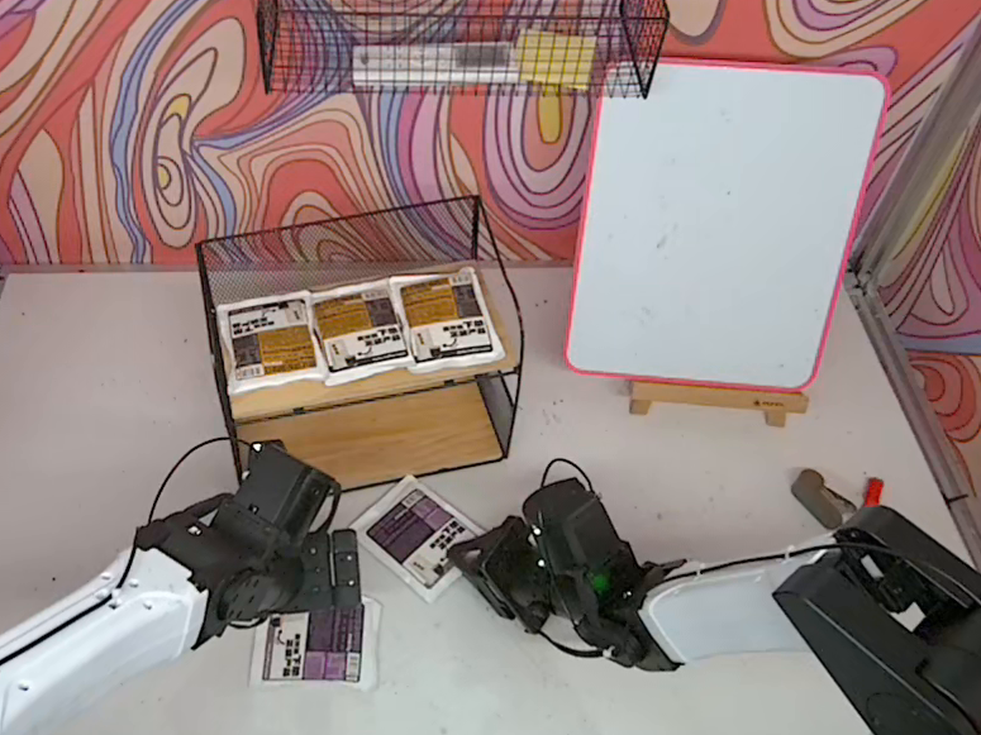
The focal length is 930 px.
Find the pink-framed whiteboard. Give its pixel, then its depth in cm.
(718, 242), 96.9 cm
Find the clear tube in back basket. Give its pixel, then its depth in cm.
(391, 63), 83.1 cm
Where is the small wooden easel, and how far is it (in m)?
(774, 405), 1.030 m
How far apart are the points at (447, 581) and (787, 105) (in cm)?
58.5
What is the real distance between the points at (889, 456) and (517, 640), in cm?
50.1
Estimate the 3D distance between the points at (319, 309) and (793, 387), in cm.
53.5
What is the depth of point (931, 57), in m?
1.038
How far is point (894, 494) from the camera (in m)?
1.009
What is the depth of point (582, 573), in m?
0.748
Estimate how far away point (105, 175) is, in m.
1.158
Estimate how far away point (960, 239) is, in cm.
108.6
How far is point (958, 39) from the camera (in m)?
1.026
